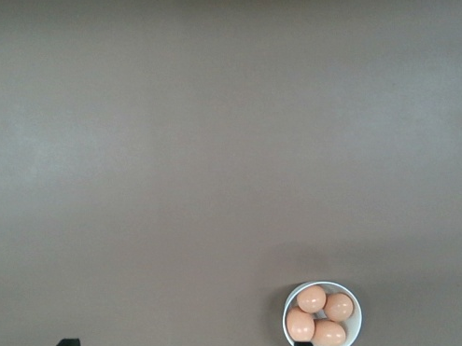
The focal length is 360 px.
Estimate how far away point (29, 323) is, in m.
0.575
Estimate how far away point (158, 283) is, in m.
0.571
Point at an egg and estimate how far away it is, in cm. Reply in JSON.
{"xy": [312, 297], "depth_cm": 53.0}
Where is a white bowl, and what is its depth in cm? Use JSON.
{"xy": [352, 325], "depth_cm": 55.3}
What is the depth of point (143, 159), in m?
0.551
